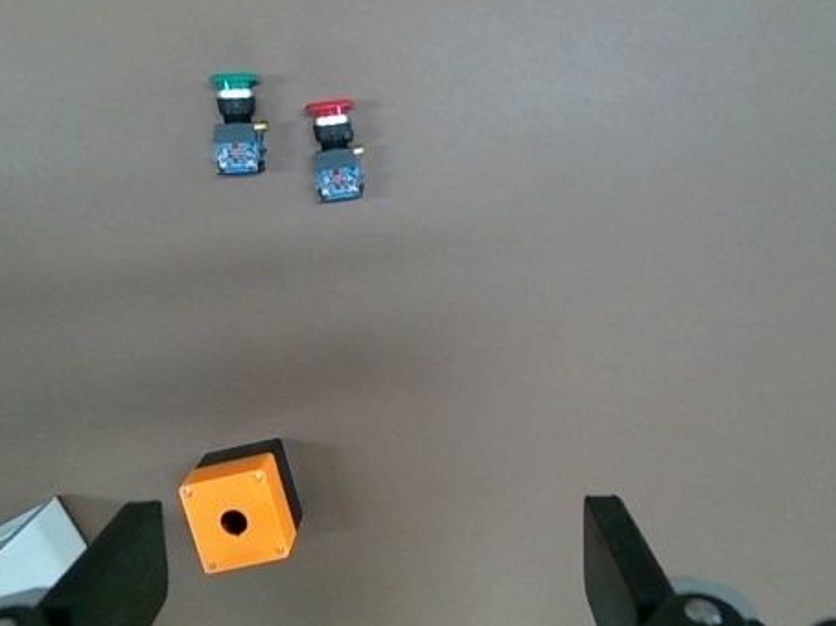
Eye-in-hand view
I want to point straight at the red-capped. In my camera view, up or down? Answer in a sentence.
Head up to aim at the red-capped.
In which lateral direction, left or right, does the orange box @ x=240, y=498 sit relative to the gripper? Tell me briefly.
Left.
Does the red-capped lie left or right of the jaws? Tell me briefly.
Left, as far as I can tell.
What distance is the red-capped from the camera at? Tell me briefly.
Approximately 55.4 cm.
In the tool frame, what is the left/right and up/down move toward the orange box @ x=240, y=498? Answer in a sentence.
You'd move 13.1 cm left and 18.4 cm down.
